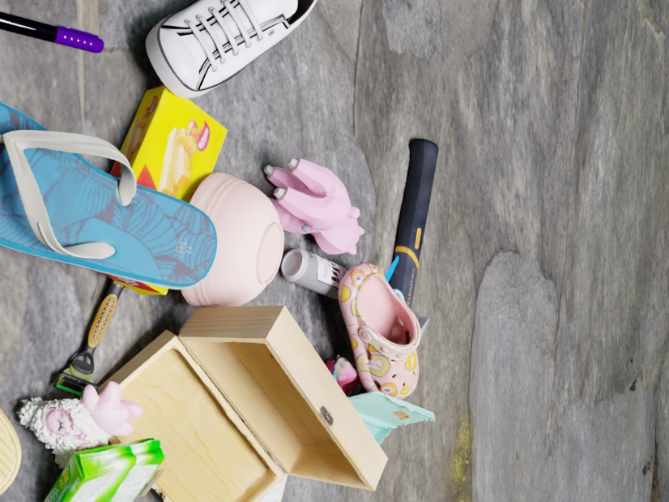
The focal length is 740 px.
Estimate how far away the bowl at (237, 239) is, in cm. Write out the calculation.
Edges: (225, 173), (225, 306)
Actual span ≈ 14.2 cm
Span in pixels = 306 − 173 = 133 px
Depth = focal length × actual span / span in pixels = 740 × 14.2 / 133 = 79.0 cm
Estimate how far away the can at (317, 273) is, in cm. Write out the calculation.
Edges: (282, 260), (339, 282)
Actual span ≈ 7.9 cm
Span in pixels = √((339 − 282)² + (282 − 260)²) = 61 px
Depth = focal length × actual span / span in pixels = 740 × 7.9 / 61 = 95.8 cm
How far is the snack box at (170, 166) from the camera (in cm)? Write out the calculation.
Edges: (189, 99), (120, 283)
Actual span ≈ 20.0 cm
Span in pixels = √((189 − 120)² + (283 − 99)²) = 197 px
Depth = focal length × actual span / span in pixels = 740 × 20.0 / 197 = 75.1 cm
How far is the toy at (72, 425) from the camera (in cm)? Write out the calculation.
Edges: (34, 435), (122, 390)
Actual span ≈ 9.5 cm
Span in pixels = √((122 − 34)² + (435 − 390)²) = 99 px
Depth = focal length × actual span / span in pixels = 740 × 9.5 / 99 = 71.0 cm
